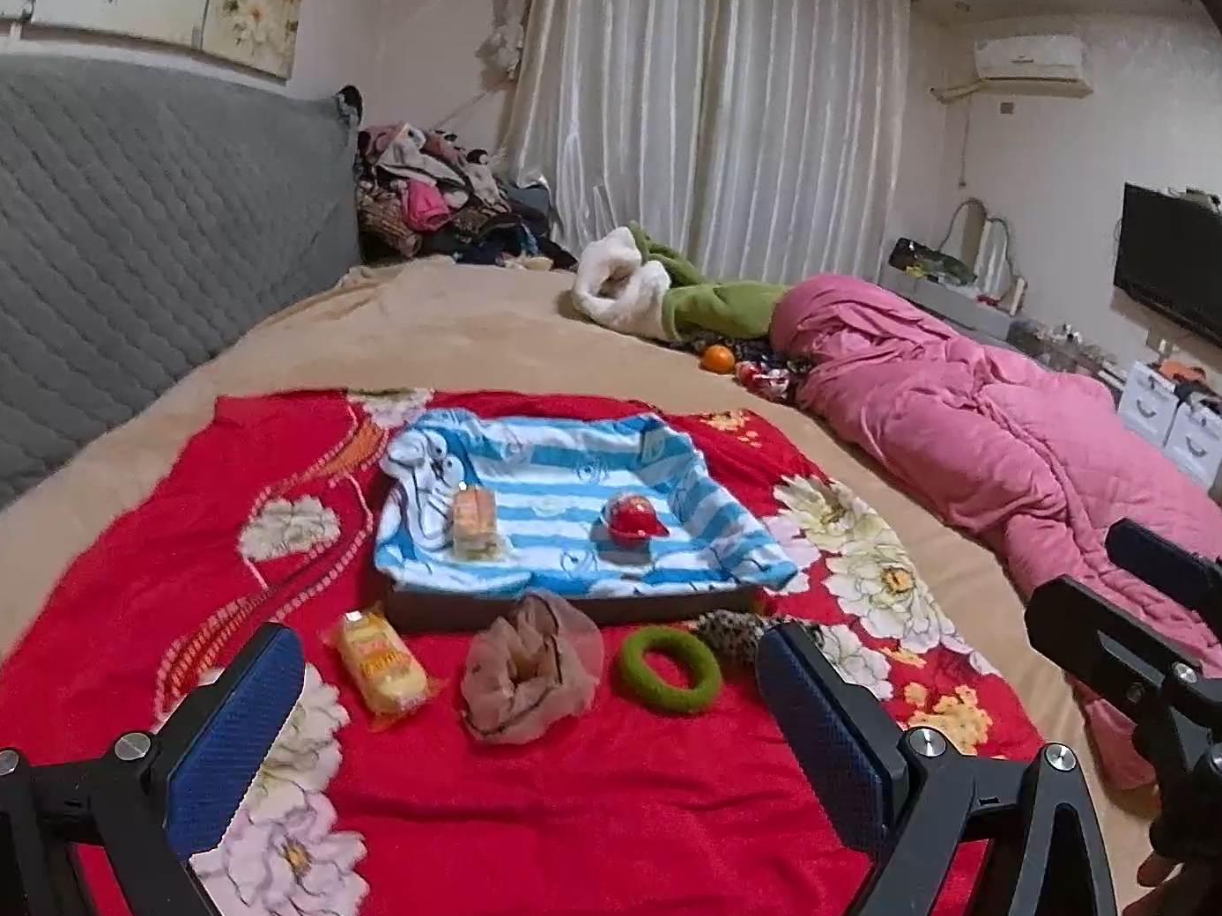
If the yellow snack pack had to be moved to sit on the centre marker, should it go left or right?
right
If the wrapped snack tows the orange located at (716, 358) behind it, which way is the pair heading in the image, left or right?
left
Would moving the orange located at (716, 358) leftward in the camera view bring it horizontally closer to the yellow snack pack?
yes
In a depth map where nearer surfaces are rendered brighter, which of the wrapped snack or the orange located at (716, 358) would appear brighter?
the wrapped snack
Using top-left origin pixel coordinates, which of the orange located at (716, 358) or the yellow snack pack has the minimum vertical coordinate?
the orange
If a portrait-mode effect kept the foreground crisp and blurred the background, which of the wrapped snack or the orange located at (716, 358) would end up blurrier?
the orange
